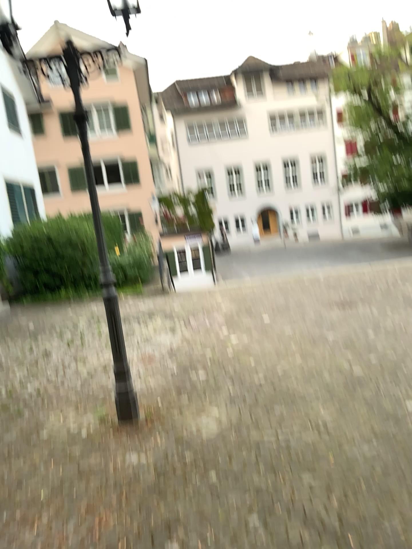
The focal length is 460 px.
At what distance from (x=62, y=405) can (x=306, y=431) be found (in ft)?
8.22

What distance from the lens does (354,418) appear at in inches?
141

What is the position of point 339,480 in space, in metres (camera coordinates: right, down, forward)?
(0.78, 1.23, 2.72)

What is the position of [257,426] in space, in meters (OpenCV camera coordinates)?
(0.40, 1.21, 3.62)

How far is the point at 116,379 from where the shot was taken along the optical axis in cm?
392

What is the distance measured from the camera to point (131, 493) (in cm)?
282

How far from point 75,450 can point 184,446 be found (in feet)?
2.87

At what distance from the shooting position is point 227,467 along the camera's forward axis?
3.01 meters

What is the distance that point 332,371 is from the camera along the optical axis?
188 inches

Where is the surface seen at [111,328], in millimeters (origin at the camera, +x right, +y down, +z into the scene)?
(-795, 461, 3838)

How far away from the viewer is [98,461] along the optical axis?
3.32 meters

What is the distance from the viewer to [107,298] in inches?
146

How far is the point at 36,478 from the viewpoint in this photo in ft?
10.4

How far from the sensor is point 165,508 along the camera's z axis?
2613 mm
